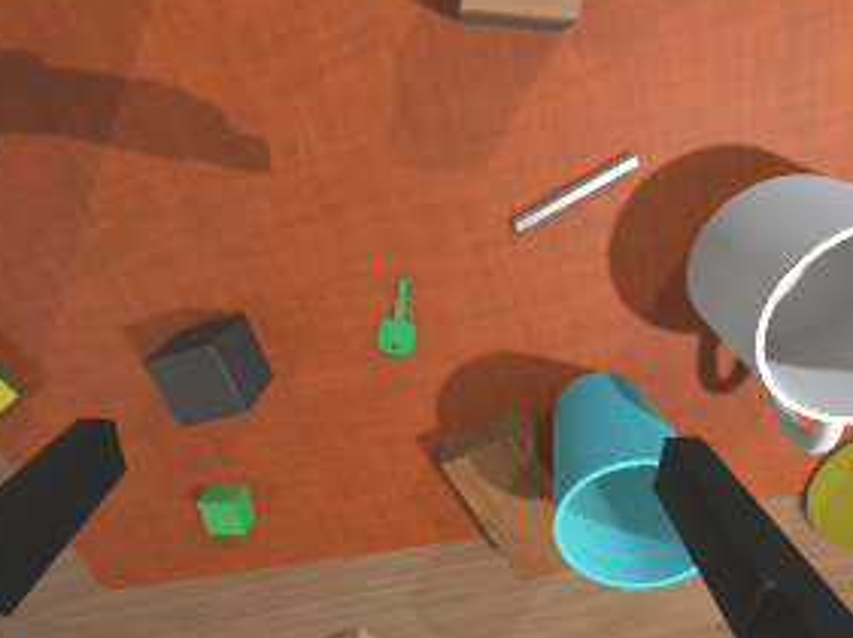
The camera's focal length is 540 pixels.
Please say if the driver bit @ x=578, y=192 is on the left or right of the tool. Right
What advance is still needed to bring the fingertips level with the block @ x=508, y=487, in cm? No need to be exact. 18 centimetres
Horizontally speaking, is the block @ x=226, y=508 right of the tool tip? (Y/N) N
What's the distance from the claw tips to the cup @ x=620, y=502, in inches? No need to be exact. 10 inches
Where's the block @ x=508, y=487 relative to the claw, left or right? Right
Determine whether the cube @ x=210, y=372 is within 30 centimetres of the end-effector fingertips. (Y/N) Y
